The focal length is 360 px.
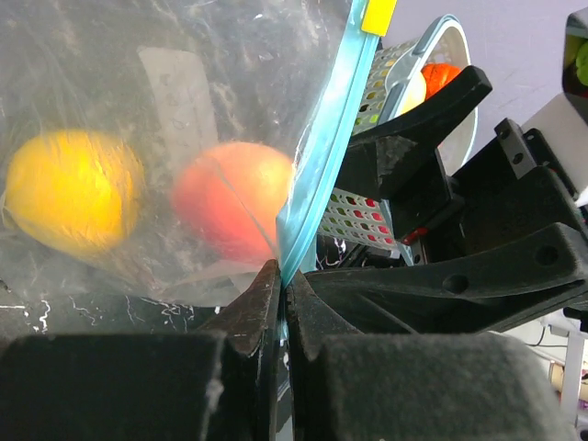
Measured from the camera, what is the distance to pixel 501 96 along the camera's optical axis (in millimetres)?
635

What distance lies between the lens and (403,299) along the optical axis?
169 millimetres

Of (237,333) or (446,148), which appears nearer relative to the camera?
(237,333)

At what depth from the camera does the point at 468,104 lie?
7.83 inches

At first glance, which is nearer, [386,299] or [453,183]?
[386,299]

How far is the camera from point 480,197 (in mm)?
200

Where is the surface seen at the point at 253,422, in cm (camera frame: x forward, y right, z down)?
(6.3, -0.6, 3.5)

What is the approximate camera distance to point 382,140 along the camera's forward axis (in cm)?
21.8

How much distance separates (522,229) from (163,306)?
0.315m

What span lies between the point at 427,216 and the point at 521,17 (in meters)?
0.550

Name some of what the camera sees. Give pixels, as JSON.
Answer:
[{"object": "peach", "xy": [234, 211]}]

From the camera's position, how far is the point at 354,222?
1.340 ft

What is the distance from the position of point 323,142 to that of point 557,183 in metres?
0.106

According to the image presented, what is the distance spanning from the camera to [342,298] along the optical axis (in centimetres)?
17.2

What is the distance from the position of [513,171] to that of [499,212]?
31 millimetres

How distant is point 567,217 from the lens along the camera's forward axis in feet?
0.463

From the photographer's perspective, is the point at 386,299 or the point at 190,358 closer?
the point at 190,358

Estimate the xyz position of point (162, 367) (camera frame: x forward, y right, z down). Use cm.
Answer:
(3.2, -1.1, 1.3)
